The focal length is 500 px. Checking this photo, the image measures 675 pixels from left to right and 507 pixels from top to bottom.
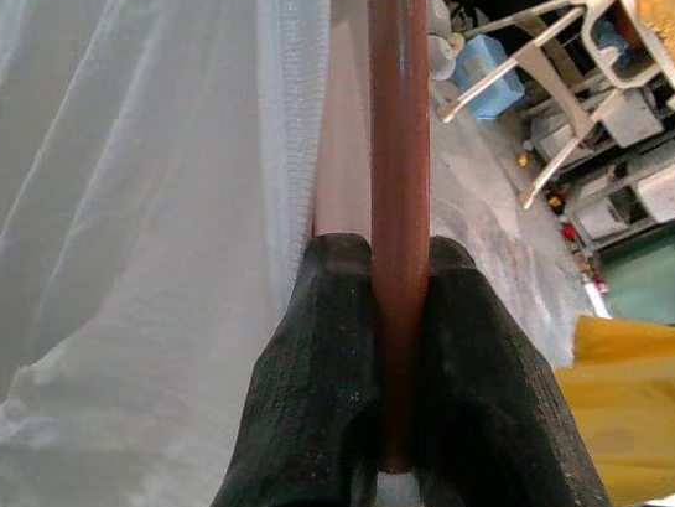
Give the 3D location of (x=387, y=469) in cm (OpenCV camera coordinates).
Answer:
(0.7, 3.1, 7.1)

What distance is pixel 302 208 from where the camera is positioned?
96mm

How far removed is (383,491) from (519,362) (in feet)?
0.11

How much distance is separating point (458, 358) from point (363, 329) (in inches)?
0.48

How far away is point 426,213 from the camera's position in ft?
0.23

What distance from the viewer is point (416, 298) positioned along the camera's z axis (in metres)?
0.07

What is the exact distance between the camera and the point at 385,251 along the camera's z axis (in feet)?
0.23

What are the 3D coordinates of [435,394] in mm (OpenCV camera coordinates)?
(12, 17, 61)

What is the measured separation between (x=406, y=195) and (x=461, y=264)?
16 millimetres

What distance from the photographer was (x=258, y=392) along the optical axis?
61 millimetres

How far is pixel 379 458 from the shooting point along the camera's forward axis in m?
0.07

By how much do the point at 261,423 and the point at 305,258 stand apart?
0.114 ft

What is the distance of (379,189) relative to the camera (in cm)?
6.9

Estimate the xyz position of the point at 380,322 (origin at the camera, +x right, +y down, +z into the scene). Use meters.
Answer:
(0.006, 0.009, 0.069)

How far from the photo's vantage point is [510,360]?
6.1cm

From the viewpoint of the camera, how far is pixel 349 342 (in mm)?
62
